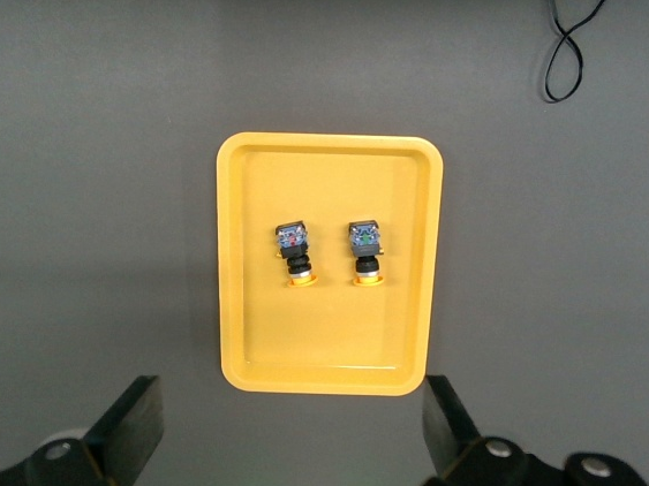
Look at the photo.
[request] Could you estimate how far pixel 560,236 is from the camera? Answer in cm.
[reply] It's 56.5 cm away.
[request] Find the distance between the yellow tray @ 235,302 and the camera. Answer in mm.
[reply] Around 570 mm.
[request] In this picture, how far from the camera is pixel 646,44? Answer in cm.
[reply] 51.3 cm or so.
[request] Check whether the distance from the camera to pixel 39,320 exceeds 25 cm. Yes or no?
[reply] yes
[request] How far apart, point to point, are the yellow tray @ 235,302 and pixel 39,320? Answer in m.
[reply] That's roughly 0.276 m.
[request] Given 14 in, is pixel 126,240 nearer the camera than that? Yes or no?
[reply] no
